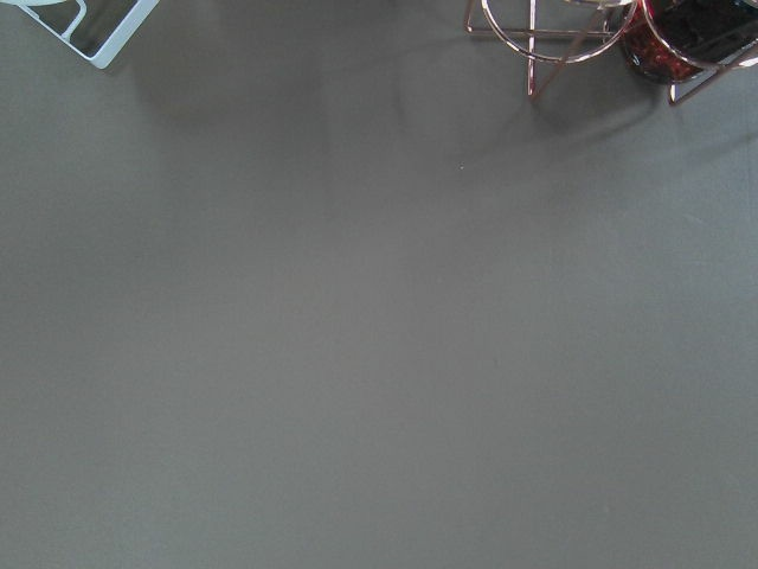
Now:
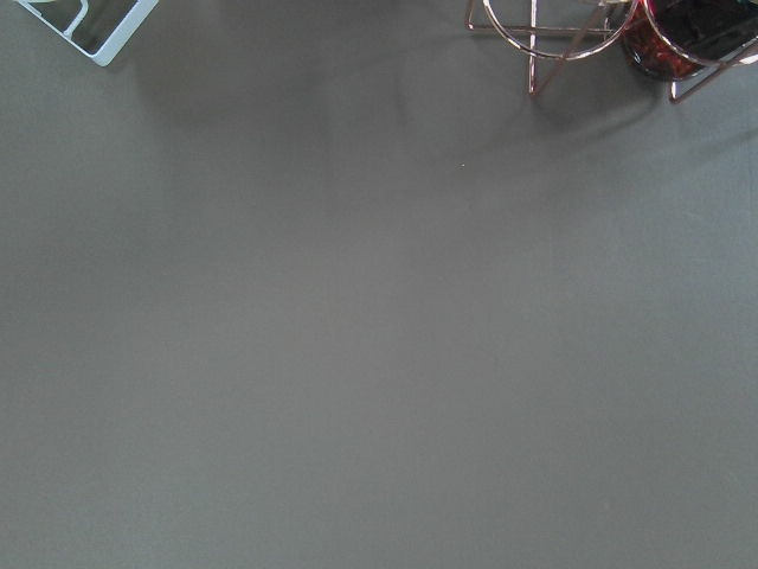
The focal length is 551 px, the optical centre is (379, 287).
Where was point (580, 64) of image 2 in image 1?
[580, 67]
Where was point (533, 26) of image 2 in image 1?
[532, 29]
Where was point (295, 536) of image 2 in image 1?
[294, 539]
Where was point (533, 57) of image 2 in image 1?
[532, 60]
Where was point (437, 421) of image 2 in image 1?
[436, 424]
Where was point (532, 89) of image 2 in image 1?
[531, 92]
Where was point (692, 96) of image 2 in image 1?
[691, 99]
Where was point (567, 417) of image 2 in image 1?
[566, 420]
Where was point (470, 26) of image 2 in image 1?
[469, 29]
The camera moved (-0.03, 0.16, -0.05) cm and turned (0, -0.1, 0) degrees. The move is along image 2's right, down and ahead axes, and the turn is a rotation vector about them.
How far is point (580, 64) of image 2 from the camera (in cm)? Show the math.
In image 1: (580, 67)
Lens distortion: small
Without the rotation = (580, 67) rotated by (0, 0.1, 0) degrees = (581, 67)
Parallax in y = 67 − 64 = 3 px, too small to triangulate
Estimated depth ≈ 35.4 cm
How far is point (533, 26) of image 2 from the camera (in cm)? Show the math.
In image 1: (532, 29)
Lens distortion: small
Without the rotation = (532, 29) rotated by (0, 0.1, 0) degrees = (533, 29)
Parallax in y = 29 − 26 = 3 px, too small to triangulate
Estimated depth ≈ 35.5 cm
